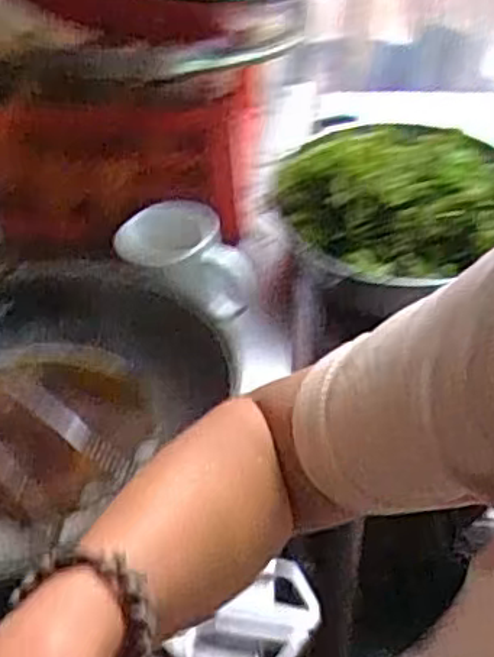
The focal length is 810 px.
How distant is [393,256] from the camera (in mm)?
722

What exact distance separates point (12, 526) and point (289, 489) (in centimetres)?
29.2

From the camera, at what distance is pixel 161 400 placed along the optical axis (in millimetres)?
766

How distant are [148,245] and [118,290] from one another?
1.85 inches

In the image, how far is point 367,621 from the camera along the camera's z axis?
47.97 inches

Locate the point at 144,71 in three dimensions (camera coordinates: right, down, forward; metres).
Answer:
(-0.097, -0.244, 0.816)

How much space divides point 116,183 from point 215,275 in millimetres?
189

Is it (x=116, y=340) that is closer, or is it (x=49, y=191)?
(x=116, y=340)

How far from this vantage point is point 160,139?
2.741ft

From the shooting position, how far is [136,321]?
28.67 inches

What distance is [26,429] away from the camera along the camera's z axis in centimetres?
62.1

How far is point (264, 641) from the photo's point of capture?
0.520 m

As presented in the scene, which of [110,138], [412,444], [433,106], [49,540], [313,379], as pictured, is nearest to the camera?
[412,444]

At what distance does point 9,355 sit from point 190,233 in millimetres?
187

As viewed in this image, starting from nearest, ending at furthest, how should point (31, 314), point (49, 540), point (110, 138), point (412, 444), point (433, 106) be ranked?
point (412, 444) < point (49, 540) < point (31, 314) < point (110, 138) < point (433, 106)

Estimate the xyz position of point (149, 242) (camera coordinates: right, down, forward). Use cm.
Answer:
(-8.3, -7.3, 72.1)

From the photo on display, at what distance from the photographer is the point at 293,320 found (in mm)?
779

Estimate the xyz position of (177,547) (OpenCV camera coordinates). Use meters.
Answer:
(-0.027, 0.085, 0.309)

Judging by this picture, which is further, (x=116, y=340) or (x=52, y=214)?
(x=52, y=214)

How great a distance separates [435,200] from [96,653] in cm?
59.2

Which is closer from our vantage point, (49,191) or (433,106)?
(49,191)

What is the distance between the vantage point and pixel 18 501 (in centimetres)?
58.7

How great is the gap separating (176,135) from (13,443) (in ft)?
1.207
